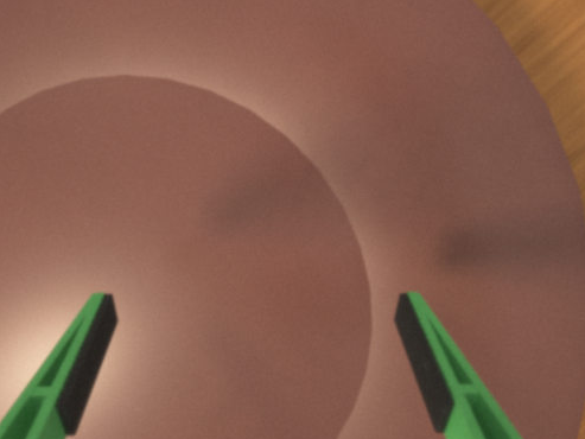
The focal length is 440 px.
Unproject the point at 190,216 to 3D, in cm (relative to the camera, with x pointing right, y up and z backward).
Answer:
(-3.1, 0.1, -13.1)

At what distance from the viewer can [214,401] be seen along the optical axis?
0.140 m

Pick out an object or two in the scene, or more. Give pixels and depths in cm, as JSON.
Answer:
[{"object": "plate", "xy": [216, 204], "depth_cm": 13.0}]

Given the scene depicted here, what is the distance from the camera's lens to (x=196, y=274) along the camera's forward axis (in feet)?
0.439

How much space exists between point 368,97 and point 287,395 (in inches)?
3.66

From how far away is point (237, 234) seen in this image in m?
0.132

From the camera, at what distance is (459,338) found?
5.02 inches

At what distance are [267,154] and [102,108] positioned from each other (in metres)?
0.051

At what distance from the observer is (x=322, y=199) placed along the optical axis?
0.129 meters

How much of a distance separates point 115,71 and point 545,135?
0.117 m

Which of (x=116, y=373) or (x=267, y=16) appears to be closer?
(x=267, y=16)

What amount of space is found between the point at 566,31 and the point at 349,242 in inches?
3.28

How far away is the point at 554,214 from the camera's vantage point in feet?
0.381

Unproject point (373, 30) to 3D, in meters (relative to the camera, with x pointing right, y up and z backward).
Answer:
(0.021, 0.049, -0.113)

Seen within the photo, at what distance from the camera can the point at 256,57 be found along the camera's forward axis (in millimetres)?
120

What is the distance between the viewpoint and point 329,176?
12.8 cm
